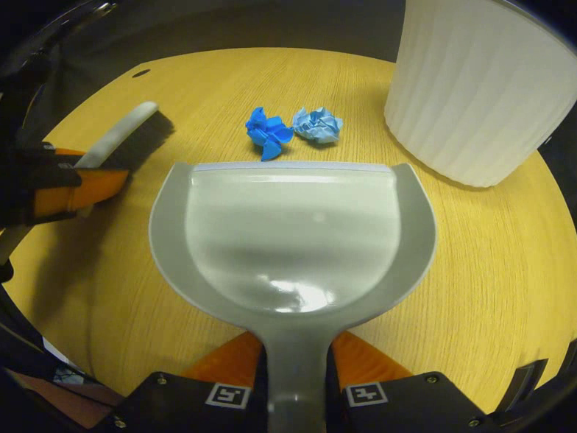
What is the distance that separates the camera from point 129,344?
0.421 feet

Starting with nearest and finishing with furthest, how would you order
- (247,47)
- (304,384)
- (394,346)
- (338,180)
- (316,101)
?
(304,384), (394,346), (338,180), (316,101), (247,47)

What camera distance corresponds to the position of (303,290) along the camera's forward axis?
0.486 feet

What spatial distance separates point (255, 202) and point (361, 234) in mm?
84

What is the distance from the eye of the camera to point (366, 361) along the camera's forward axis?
8.8 cm

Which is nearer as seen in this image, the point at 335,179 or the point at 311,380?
the point at 311,380

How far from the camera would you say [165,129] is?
24.5 cm

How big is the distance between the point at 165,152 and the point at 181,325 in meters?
0.199

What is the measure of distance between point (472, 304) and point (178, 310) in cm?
23.6

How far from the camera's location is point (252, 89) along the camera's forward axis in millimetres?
293

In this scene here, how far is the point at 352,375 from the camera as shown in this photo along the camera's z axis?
0.077 m

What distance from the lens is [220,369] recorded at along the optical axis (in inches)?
3.27

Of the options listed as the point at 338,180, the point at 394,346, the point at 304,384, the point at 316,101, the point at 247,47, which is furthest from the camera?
the point at 247,47

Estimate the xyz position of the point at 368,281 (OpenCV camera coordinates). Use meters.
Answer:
(0.054, 0.050, 0.147)

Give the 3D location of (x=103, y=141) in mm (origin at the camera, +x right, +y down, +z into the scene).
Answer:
(-173, -82, 158)

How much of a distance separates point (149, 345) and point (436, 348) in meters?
0.220

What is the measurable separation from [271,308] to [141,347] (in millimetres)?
114

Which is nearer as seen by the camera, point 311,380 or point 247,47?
point 311,380

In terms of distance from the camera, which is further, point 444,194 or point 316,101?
point 316,101

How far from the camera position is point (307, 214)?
6.81 inches

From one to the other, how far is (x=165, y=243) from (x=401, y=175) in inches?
7.26

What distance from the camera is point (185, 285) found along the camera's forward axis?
0.416 ft

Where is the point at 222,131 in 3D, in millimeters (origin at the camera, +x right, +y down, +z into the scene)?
(-74, -108, 240)
